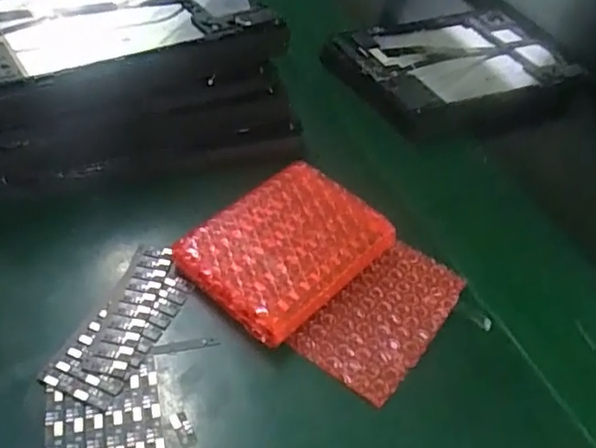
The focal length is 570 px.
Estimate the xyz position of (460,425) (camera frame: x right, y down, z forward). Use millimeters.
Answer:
(93, 115, 322)

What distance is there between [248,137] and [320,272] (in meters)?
0.14

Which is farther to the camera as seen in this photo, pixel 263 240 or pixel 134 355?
pixel 263 240

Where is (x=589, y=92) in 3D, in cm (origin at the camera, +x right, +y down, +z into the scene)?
(46.7, -21.1, 93.6)

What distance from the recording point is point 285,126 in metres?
0.46

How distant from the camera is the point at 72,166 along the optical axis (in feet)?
1.29

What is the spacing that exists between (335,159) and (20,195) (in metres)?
0.24

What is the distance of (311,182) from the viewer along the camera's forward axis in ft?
1.32

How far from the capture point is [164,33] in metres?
0.43

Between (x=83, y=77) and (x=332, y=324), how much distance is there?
0.22 m

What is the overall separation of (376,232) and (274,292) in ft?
0.29

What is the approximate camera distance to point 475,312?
0.37 m

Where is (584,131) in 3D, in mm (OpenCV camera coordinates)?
(493, -158, 1003)

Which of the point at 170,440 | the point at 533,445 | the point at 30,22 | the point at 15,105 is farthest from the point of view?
the point at 30,22

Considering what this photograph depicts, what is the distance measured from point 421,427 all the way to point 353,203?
0.15 m

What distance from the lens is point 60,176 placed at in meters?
0.39

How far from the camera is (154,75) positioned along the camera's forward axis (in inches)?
15.10

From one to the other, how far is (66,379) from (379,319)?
0.619ft

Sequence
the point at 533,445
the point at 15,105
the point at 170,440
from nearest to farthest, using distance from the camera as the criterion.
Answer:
the point at 170,440 < the point at 533,445 < the point at 15,105

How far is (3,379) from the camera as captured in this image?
301mm

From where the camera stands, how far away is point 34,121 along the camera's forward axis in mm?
365

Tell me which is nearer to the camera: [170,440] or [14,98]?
[170,440]
